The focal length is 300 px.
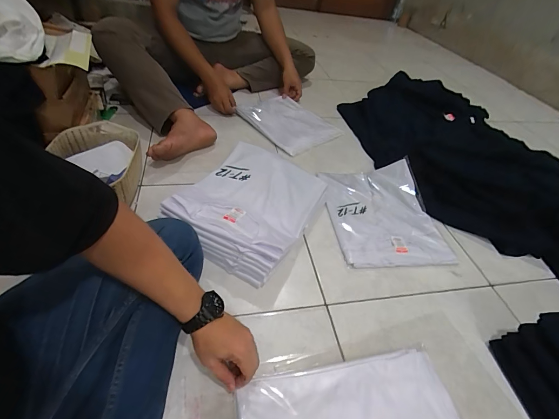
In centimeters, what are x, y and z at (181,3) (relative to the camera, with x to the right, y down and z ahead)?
(-34.9, -73.5, 108.3)

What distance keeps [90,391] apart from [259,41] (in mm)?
1245

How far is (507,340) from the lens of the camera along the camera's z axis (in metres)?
0.534

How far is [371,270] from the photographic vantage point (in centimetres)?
67.4

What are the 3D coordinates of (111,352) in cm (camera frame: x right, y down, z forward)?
(-23.2, 19.8, 41.9)

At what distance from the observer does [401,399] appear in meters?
0.487

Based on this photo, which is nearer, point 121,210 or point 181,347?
point 121,210

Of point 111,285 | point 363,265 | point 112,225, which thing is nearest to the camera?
point 112,225

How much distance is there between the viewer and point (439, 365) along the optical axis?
1.772 feet

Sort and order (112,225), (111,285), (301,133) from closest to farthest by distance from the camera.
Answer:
1. (112,225)
2. (111,285)
3. (301,133)

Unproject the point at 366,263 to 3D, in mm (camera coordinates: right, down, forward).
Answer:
(195, 122, 684)

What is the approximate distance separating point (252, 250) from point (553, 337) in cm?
52.3

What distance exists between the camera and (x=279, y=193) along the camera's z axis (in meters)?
0.738

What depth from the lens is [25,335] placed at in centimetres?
35.9

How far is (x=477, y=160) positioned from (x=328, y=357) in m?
0.668

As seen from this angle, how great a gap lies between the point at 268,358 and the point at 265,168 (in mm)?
439

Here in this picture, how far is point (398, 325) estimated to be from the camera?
23.26 inches

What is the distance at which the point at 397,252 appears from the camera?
0.707m

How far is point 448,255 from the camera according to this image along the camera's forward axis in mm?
723

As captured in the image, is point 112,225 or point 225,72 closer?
point 112,225

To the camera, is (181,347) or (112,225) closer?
(112,225)

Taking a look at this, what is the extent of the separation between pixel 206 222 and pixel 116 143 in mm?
359

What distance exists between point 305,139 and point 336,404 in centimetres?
76.1
